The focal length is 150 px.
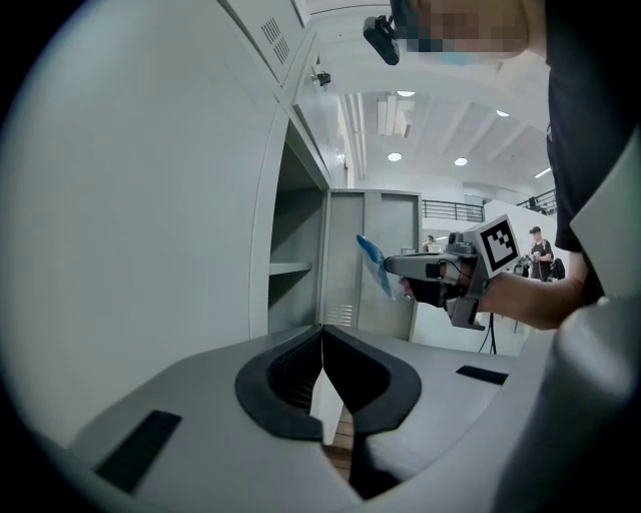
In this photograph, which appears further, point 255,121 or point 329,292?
point 329,292

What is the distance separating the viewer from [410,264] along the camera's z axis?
0.194 metres

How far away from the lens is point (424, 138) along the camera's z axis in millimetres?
2888

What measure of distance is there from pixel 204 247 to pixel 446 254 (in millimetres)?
275

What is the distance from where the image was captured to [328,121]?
12.86 inches

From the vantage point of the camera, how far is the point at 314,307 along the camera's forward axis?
1.473 ft

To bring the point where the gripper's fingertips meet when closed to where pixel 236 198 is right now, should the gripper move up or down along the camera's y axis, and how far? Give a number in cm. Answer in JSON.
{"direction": "up", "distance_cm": 9.9}

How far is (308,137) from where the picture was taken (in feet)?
0.755

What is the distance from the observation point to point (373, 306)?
379 millimetres

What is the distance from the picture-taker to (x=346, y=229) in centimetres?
39.6

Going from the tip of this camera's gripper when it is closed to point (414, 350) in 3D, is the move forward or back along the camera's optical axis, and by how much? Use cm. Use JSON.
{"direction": "back", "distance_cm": 4.5}

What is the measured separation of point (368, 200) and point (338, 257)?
16.9cm

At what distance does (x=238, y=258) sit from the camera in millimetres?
117

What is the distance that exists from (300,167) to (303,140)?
76mm

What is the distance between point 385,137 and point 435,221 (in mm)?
2862

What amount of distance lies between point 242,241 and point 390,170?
5.233 m

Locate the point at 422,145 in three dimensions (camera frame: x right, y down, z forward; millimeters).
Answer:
(2790, -3040, 3181)

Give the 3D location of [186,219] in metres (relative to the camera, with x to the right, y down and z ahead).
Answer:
(-0.079, -0.021, 0.070)

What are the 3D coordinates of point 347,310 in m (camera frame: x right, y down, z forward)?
(0.070, 0.150, 0.396)

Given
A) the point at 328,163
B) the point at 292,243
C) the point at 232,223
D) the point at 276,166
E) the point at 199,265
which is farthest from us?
the point at 292,243

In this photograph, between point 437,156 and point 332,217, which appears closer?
point 332,217

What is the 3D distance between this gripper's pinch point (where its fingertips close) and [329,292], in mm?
302

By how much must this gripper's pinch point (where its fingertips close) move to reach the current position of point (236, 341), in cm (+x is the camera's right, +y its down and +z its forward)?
(-8.3, 2.3, 0.3)

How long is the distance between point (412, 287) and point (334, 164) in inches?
15.90

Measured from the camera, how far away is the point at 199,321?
7.9cm

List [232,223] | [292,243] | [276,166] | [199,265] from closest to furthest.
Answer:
[199,265] → [232,223] → [276,166] → [292,243]
